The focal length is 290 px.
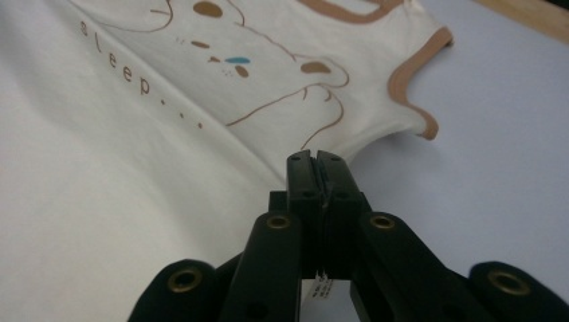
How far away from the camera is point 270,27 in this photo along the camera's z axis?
0.236 metres

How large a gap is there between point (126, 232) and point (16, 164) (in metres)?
0.082

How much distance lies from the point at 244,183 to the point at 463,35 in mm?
224

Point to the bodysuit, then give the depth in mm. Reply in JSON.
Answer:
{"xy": [167, 121], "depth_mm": 177}

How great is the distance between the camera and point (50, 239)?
5.68 inches

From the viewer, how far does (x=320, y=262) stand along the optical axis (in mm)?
80

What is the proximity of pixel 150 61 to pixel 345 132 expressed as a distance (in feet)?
0.476

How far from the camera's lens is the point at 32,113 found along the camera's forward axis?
0.183 m

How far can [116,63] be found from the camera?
197mm

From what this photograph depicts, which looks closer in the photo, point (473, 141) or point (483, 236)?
point (483, 236)

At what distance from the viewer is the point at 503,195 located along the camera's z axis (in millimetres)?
167

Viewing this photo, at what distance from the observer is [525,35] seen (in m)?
0.245

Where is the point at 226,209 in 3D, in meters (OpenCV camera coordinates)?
(-0.029, 0.024, 0.144)

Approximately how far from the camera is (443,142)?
18.3cm

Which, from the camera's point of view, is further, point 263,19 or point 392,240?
point 263,19

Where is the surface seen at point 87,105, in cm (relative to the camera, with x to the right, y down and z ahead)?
(-12.6, -3.6, 18.6)

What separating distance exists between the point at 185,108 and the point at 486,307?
0.166m

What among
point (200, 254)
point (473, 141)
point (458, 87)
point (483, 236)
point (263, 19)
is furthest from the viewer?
point (263, 19)
